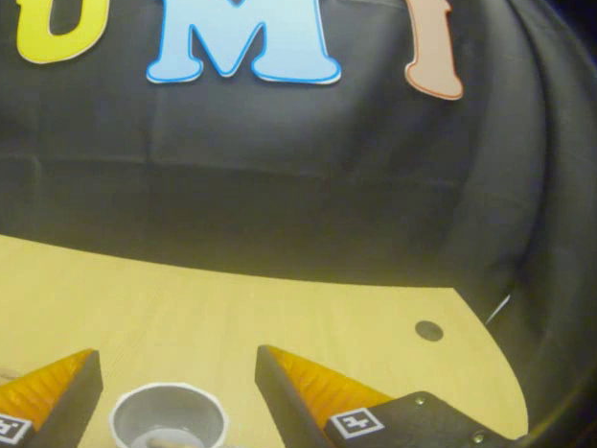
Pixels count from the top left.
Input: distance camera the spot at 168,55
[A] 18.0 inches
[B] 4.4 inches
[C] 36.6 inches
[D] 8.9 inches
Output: [A]
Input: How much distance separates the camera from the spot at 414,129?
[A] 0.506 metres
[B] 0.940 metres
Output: [A]
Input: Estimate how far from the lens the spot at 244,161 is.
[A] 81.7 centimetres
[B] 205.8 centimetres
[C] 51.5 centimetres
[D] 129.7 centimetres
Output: [C]
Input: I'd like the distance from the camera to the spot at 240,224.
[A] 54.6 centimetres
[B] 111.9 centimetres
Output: [A]
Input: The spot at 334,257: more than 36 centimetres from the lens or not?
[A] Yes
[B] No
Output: [A]
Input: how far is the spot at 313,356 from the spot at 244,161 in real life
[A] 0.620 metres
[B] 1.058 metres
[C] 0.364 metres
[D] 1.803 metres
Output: [C]
